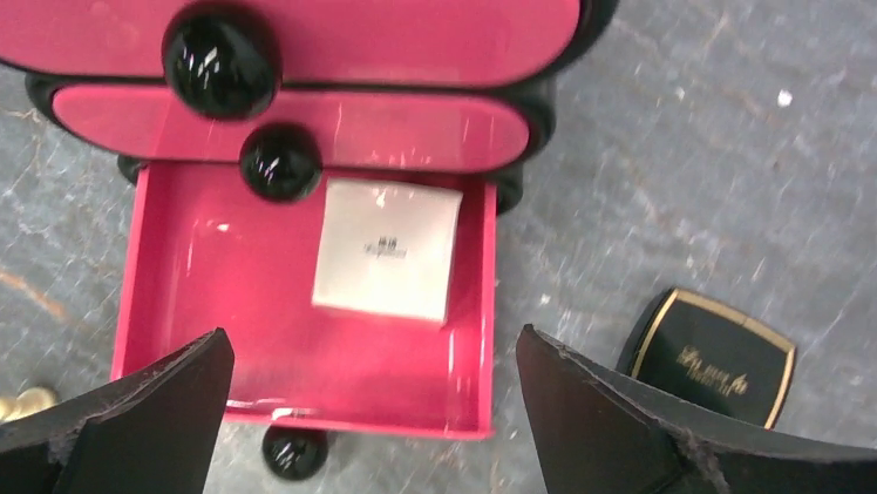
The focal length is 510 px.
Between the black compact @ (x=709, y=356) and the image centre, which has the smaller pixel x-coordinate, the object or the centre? The centre
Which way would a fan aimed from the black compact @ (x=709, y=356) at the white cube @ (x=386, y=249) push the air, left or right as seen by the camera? Left
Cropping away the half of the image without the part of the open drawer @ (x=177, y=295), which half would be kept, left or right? Left
